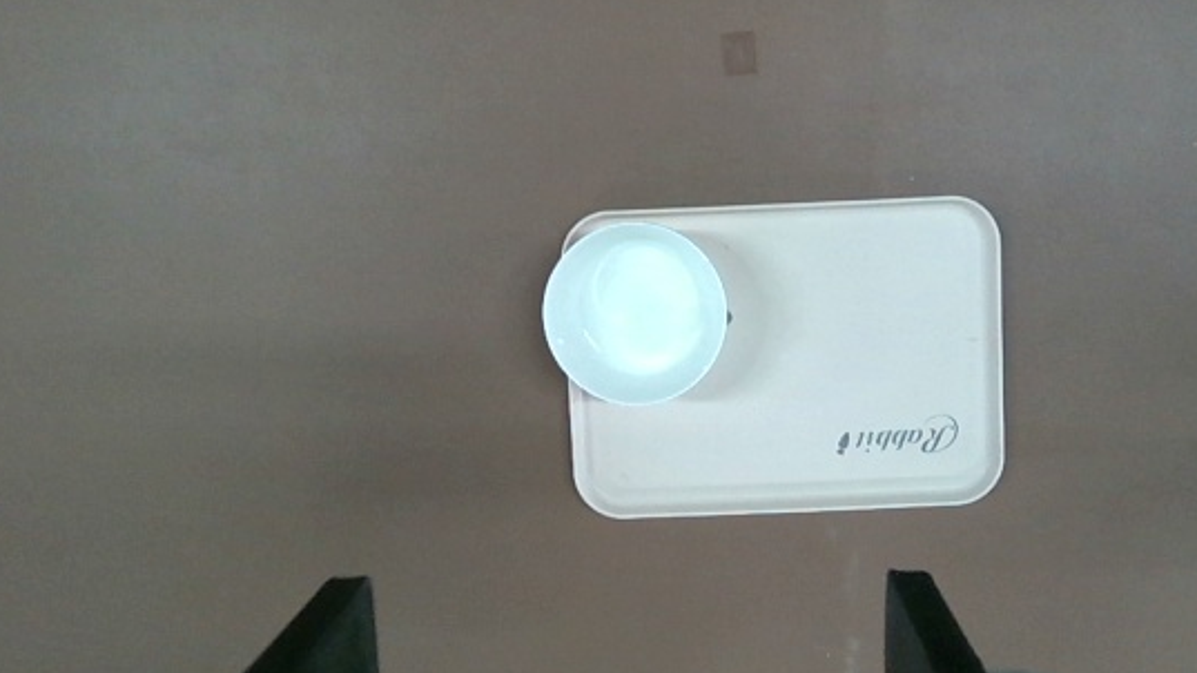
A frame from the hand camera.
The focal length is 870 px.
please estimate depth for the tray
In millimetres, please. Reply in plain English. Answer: Looks like 615 mm.
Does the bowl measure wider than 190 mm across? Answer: No
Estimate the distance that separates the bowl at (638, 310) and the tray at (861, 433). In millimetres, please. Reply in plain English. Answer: 182 mm
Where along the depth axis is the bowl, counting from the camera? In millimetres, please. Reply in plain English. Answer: That's 594 mm.
